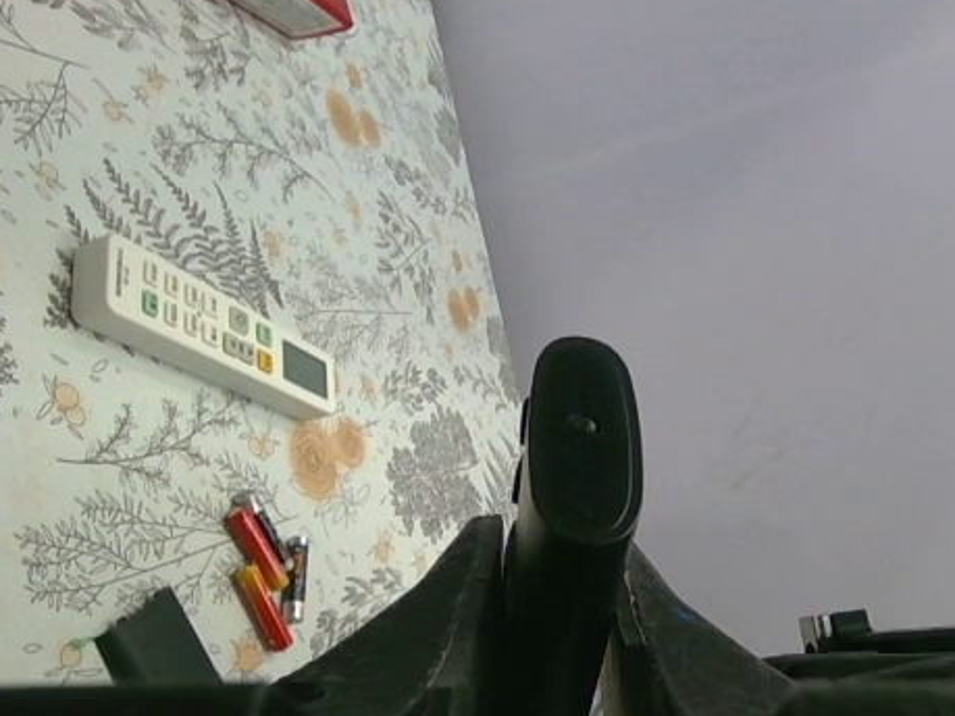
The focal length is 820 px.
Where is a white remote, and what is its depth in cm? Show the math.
Position in the image: (207, 321)
Opposite edges: (187, 371), (221, 292)
Size in pixels = sqrt((221 - 187)^2 + (371 - 292)^2) = 86 px
Real size ≈ 3.8 cm
Depth = focal length * real size / size in pixels = 820 * 3.8 / 86 = 36.2 cm
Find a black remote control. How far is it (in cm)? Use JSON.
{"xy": [579, 440], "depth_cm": 9.9}
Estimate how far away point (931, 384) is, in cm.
74.0
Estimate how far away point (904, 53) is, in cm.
73.6
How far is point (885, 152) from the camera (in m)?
0.743
